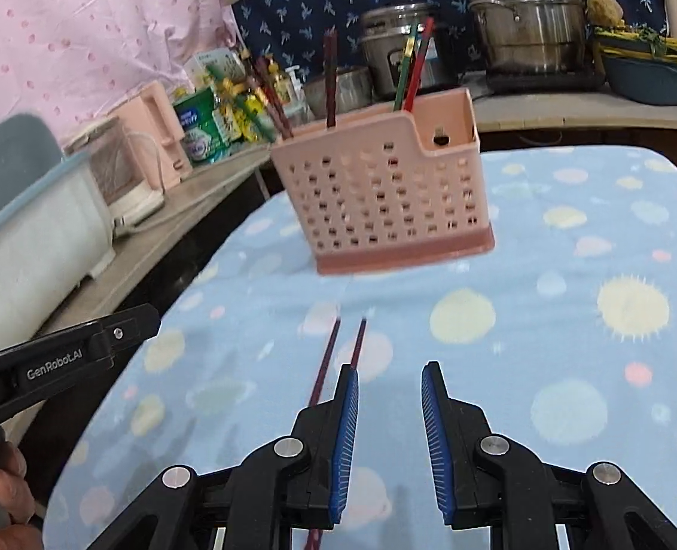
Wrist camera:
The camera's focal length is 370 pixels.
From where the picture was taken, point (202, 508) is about 6.5 cm away.
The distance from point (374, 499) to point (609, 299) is 22.3 cm.
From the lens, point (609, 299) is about 22.8 cm away.
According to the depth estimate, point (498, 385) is 21.6 cm from the camera.
